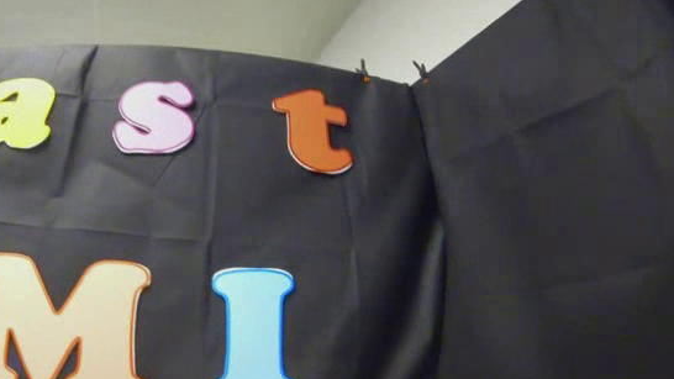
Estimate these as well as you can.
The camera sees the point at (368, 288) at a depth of 33.4 in.
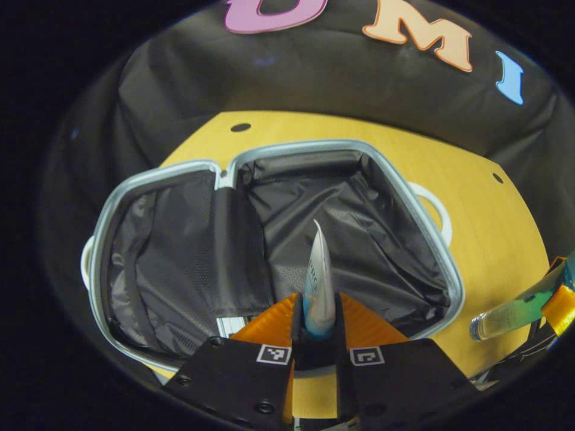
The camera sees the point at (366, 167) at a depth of 11.1 in.
